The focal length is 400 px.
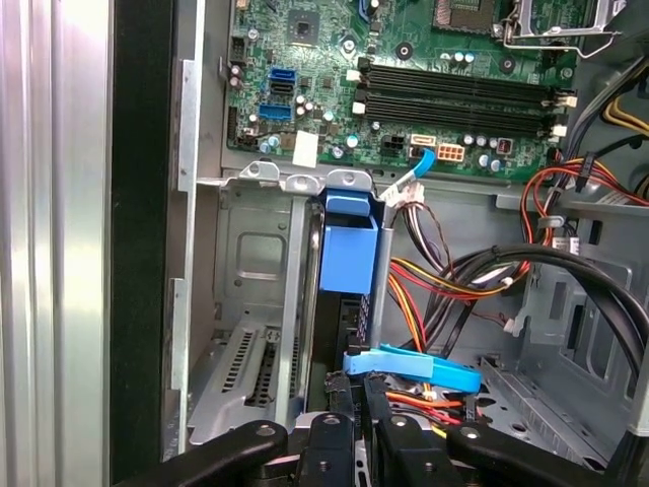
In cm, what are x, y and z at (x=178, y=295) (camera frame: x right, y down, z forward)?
(-5.4, 1.8, 15.0)

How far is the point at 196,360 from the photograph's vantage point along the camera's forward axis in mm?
249

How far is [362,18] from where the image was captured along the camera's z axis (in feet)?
0.909

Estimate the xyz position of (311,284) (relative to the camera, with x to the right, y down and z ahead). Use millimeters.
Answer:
(-5, 15, 167)

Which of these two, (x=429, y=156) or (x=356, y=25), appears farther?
(x=356, y=25)

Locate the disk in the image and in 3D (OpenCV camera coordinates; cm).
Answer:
(341, 305), at (0.7, 2.4, 16.7)

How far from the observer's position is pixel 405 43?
28.1 centimetres

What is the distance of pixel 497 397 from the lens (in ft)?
0.916

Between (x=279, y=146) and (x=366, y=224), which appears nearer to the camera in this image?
(x=366, y=224)

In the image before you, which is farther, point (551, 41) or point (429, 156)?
point (551, 41)

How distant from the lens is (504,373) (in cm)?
31.9

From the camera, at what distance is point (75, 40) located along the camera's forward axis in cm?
28.6

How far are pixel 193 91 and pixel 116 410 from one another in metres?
0.119

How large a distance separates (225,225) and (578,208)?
0.251 meters

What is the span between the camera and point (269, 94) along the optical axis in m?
0.282

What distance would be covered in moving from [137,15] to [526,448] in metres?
0.170

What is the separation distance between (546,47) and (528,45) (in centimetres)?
1.1

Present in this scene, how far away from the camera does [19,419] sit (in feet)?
1.085
